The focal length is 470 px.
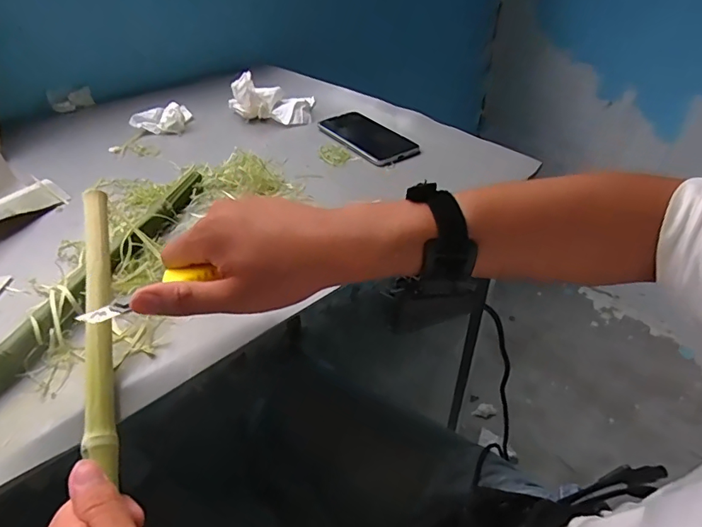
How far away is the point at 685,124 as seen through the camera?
50.22 inches

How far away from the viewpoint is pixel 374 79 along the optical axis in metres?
1.84

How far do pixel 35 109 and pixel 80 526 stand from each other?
0.71m

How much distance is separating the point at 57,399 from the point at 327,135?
0.48 m

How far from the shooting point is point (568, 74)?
54.18 inches

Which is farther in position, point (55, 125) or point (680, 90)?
point (680, 90)

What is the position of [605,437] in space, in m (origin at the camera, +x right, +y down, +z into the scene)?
(0.634, 0.432, 1.174)

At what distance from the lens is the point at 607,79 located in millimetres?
1334

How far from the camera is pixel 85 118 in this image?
78.6 cm

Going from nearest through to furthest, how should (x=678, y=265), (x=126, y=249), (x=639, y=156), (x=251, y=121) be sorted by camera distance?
(x=678, y=265) → (x=126, y=249) → (x=251, y=121) → (x=639, y=156)

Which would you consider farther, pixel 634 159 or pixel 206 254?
pixel 634 159

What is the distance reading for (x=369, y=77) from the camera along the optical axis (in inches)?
72.46

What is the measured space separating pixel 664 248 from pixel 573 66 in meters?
1.25

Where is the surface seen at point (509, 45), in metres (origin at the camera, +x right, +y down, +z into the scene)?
(0.480, -0.660, 1.430)

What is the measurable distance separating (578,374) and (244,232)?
125.9cm

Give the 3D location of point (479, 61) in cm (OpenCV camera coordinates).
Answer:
(42.3, -66.3, 154.9)

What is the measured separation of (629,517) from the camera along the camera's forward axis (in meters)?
0.32

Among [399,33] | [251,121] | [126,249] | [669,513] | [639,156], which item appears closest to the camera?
[669,513]

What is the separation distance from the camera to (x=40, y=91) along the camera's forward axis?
743mm

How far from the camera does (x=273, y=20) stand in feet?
5.15

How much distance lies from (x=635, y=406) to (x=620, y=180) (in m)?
1.16

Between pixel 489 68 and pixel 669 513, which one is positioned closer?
pixel 669 513

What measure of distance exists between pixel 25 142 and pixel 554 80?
135.1 cm
